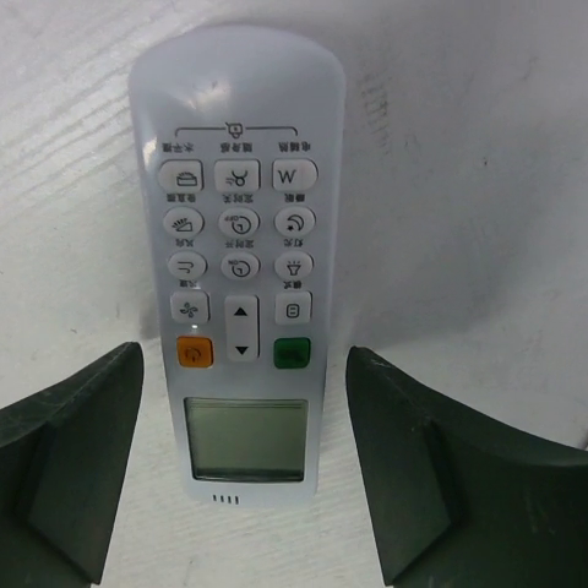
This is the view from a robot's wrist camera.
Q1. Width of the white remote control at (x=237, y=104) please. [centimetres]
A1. 4.4 cm.

